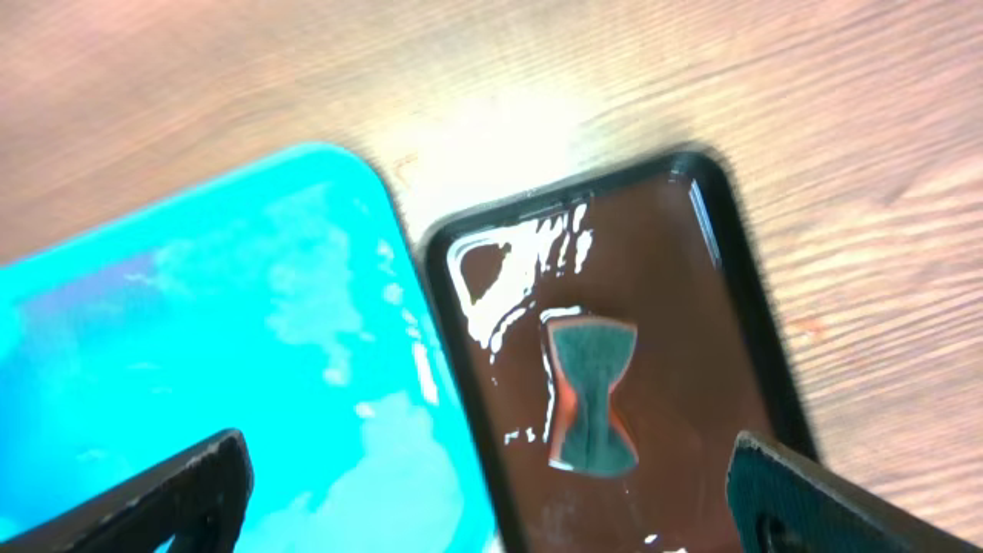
how much left or right till im lined up with the brown tray at [530, 500]
Answer in a sentence. The off-center distance of the brown tray at [530, 500] from the gripper centerline is 2.7 centimeters to the right.
What is the forward (approach-axis) distance from the jaw tips to the brown tray at [530, 500]? Answer in a sentence. The fingertips would draw level with the brown tray at [530, 500] after a forward move of 16.1 centimeters.
Which vertical adjustment, up or down in the camera picture, aims the jaws straight at the brown tray at [530, 500]? Answer in a sentence. For the jaws to point directly at the brown tray at [530, 500], the camera frame direction is down.
